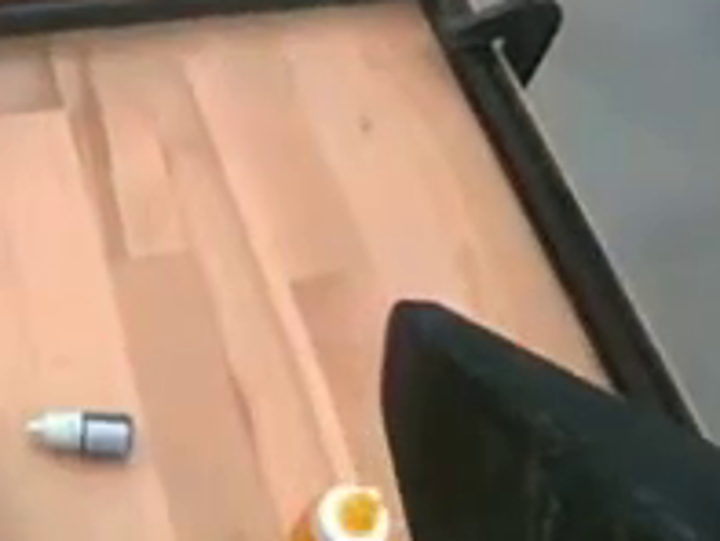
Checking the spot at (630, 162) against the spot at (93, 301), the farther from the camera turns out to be the spot at (630, 162).
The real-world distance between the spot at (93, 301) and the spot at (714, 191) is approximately 60 in.
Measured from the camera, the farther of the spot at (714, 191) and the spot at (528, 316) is the spot at (714, 191).
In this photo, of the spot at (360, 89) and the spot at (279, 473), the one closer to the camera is the spot at (279, 473).
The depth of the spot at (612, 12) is 84 in.
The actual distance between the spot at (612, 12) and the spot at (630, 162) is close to 13 in.
